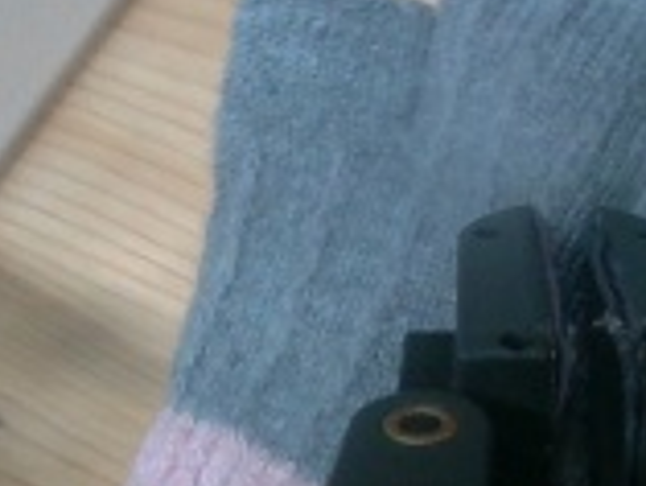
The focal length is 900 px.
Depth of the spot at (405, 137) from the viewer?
161 millimetres
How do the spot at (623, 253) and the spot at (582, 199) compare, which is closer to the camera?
The spot at (623, 253)
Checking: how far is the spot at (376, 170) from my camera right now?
162 millimetres
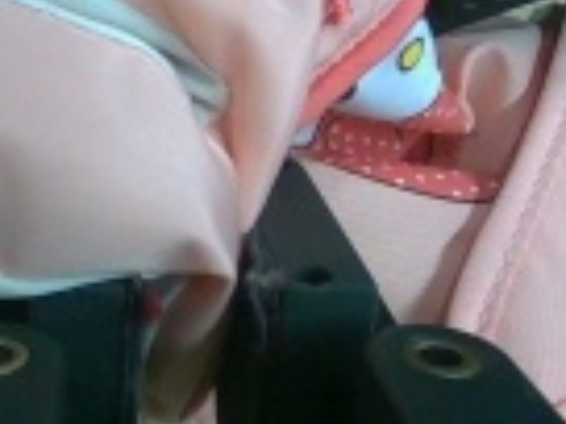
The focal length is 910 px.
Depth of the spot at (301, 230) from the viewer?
86 millimetres
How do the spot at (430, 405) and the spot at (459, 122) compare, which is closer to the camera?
The spot at (430, 405)
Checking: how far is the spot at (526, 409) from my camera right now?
66 millimetres
